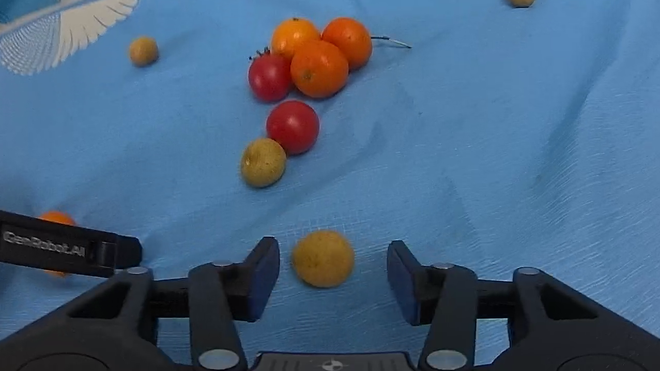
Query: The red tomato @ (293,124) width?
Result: Roughly 30 millimeters
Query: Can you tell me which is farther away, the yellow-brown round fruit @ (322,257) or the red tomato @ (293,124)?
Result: The red tomato
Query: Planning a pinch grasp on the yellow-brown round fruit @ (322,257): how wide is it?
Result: Roughly 26 millimeters
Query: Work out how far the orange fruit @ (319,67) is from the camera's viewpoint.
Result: Roughly 237 millimeters
